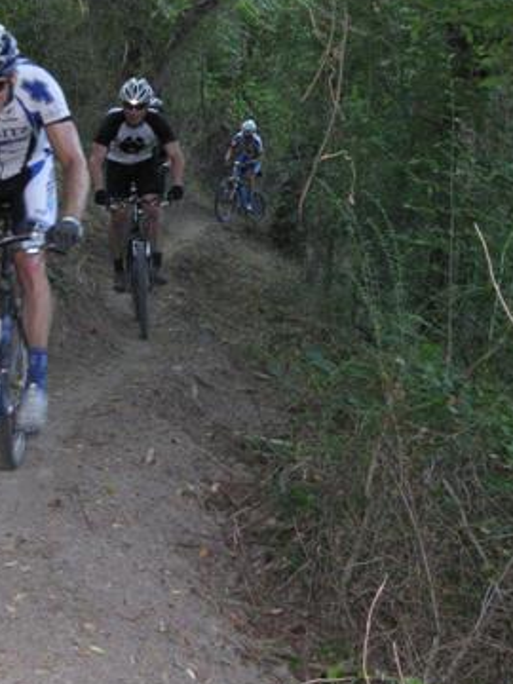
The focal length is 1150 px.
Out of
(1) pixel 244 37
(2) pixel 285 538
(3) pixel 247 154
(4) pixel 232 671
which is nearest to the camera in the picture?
(4) pixel 232 671

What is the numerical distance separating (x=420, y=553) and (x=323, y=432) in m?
1.31

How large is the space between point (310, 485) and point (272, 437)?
165 cm

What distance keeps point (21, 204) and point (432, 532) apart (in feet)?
9.34

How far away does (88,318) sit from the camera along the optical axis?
10446 millimetres

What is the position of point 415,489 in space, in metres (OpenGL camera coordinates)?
(0.82, -0.76, -6.01)

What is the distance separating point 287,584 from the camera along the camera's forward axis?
6.30 metres

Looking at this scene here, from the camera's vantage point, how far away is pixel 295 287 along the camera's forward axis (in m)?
14.6

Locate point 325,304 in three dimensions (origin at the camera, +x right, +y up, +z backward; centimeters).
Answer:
(77, 42, -1282)

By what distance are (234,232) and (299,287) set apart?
411 centimetres

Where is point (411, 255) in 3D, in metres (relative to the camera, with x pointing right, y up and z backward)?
(1.37, 0.77, -10.23)

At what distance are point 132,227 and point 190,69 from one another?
252 inches

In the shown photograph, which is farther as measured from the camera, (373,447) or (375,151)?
(375,151)

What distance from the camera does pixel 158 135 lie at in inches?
401

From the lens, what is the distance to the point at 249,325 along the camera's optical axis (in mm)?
12081

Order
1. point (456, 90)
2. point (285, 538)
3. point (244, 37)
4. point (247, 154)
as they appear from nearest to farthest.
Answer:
point (285, 538), point (456, 90), point (244, 37), point (247, 154)

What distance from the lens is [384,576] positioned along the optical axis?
18.0 ft

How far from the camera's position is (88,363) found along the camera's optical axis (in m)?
9.61

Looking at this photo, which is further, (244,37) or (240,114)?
(240,114)

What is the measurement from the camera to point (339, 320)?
11.9m

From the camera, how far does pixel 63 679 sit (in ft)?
15.5

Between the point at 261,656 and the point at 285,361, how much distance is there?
5118 millimetres

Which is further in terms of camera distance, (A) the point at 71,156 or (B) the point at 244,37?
(B) the point at 244,37
